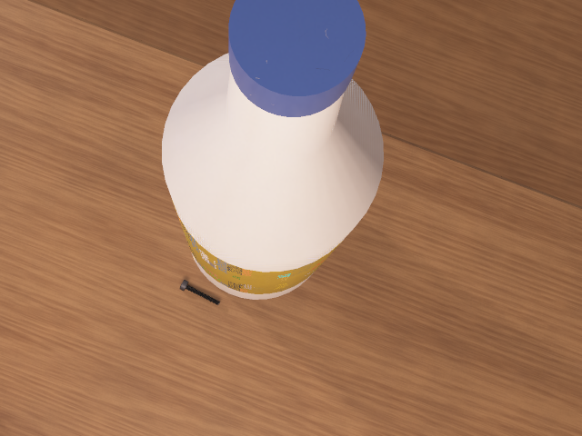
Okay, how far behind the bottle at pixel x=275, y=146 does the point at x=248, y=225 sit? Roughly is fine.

47 millimetres.

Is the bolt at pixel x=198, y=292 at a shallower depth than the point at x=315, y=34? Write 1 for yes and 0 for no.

0

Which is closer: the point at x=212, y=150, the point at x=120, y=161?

The point at x=212, y=150.

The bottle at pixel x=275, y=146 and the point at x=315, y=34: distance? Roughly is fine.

49 millimetres.

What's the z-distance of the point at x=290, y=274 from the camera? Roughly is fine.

365 millimetres.

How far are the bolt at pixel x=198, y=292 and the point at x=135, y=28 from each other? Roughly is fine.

1060 millimetres.

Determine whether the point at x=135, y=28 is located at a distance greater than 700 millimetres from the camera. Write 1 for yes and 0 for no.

1

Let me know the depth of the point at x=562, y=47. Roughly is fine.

1509 millimetres.

